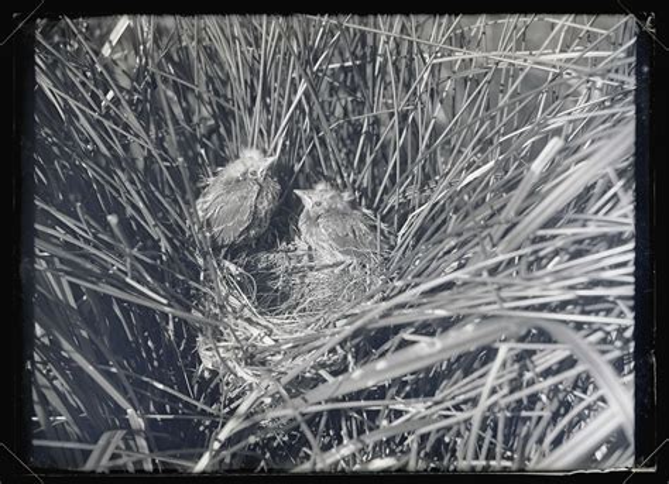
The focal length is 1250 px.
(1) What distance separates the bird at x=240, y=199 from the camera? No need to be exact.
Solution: About 76 cm.
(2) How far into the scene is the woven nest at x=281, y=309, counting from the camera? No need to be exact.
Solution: About 77 cm.
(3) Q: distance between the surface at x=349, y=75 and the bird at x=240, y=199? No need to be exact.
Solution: About 10 cm.
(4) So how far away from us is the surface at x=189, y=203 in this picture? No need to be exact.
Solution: About 76 cm.
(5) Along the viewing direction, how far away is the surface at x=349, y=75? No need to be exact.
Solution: About 77 cm.
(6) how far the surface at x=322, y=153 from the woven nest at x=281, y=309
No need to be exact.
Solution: About 10 cm.
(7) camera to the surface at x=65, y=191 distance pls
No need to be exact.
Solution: About 76 cm.
